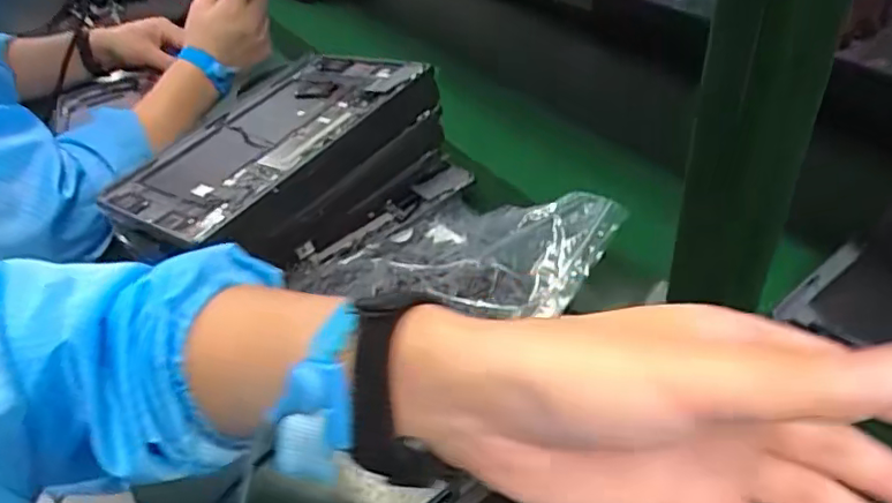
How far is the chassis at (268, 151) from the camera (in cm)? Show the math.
Edges: (164, 242), (419, 62)
Physical size ≈ 25.9 cm
Apparent size = √((419 − 164)² + (242 − 62)²) = 312 px
Focal length ≈ 650 px
Depth = focal length × physical size ÷ apparent size = 650 × 25.9 ÷ 312 = 54.0 cm
